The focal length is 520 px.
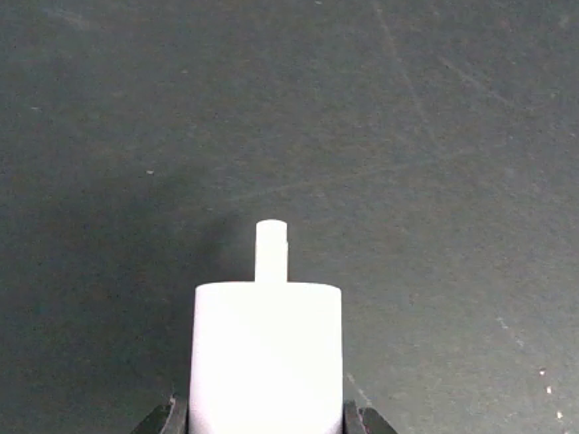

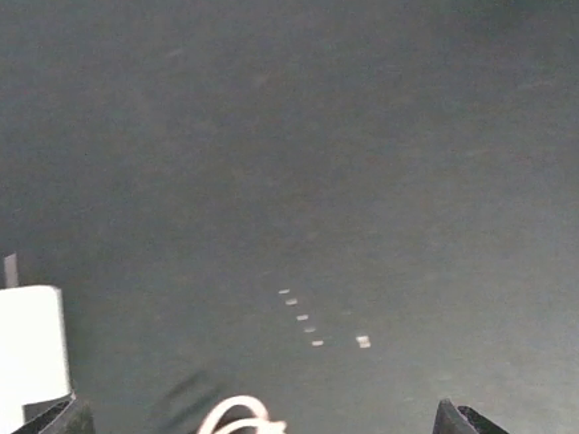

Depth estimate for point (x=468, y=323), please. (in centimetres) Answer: 23.9
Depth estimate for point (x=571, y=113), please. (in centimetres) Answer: 27.6
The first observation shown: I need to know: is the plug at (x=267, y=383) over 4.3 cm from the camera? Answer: Yep.
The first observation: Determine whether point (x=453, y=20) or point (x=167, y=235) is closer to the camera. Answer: point (x=167, y=235)
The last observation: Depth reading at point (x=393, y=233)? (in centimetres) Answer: 24.3
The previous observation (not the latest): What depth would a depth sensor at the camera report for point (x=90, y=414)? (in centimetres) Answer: 11.6
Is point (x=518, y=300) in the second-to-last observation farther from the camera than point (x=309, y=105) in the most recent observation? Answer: Nope.
